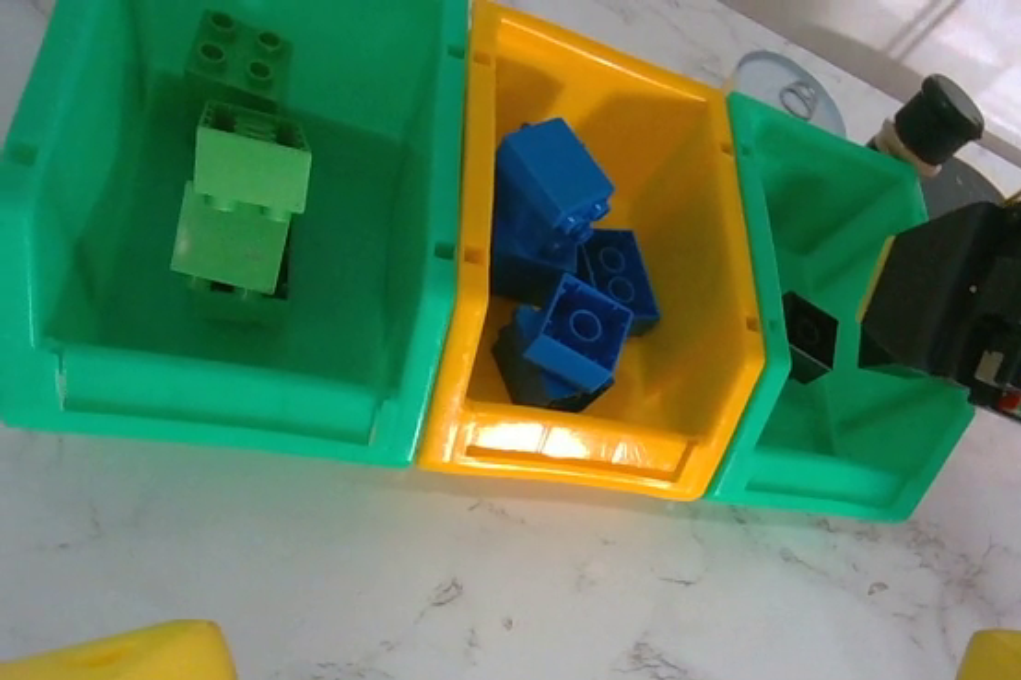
Rejecting the object shown lower in the frame, which of the green lego at <240, 63> or the blue brick at <555, 192> would be chosen?
=> the green lego
Reading this photo left to right like a line of text, which comes first, the blue brick at <555, 192> or the green lego at <240, 63>?
=> the green lego
If a tape measure were stretched from the blue brick at <555, 192> to the green lego at <240, 63>, which way would it unroll in the image, right or left?
=> left
